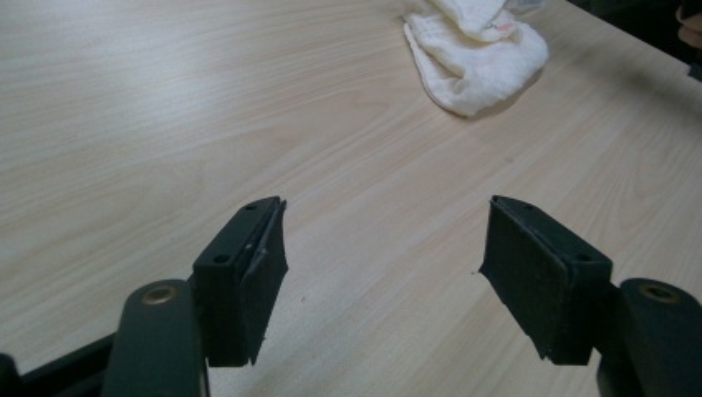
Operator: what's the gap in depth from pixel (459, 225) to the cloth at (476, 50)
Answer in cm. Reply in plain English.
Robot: The cloth at (476, 50) is farther by 8.4 cm.
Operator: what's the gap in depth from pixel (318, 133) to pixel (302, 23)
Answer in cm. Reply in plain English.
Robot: Pixel (302, 23) is farther by 7.9 cm.
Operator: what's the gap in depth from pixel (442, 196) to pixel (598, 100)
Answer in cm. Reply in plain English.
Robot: Pixel (598, 100) is farther by 12.1 cm.
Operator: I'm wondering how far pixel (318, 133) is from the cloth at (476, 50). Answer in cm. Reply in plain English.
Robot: Close to 15.6 cm.
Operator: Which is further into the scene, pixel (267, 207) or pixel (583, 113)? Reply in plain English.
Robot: Farther: pixel (583, 113)
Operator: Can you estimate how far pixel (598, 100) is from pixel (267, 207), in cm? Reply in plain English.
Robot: That's roughly 36.4 cm.
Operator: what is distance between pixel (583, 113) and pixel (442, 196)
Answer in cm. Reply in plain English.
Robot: They're about 19.4 cm apart.
